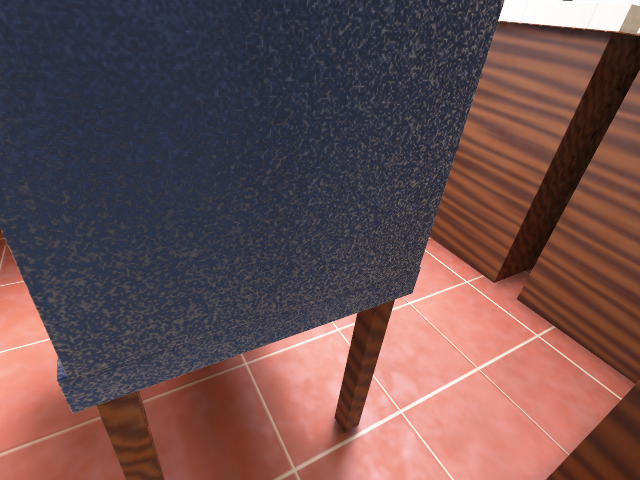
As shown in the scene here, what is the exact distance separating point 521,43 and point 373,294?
1.08 meters

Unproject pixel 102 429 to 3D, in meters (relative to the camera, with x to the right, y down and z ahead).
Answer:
(-0.483, 0.421, 0.786)

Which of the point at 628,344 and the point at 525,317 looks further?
the point at 525,317

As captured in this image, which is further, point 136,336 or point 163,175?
point 136,336

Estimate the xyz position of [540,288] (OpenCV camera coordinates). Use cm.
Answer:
(77.1, 17.0, 123.9)

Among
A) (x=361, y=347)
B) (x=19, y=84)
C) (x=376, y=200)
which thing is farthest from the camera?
(x=361, y=347)

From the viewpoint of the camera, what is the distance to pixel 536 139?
45.45 inches

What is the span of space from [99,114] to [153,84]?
0.04 m

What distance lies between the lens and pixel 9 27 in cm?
20.9

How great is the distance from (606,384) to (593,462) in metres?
0.64

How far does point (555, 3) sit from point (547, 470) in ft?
4.00

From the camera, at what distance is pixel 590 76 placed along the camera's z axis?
1.00 m

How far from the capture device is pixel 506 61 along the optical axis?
1189 mm

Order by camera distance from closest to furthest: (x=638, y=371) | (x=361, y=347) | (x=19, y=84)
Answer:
(x=19, y=84), (x=361, y=347), (x=638, y=371)

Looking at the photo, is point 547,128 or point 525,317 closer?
point 547,128

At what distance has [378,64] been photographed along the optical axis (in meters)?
0.34

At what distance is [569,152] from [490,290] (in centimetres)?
54.3

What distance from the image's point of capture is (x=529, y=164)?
3.902 feet

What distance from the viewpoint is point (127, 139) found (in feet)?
0.89

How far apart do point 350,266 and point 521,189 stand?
3.332 ft

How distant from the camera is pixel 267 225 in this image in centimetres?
37.8

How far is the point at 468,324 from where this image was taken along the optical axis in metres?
1.19

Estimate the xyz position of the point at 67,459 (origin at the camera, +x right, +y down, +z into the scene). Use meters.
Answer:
(-0.520, 0.452, 0.730)
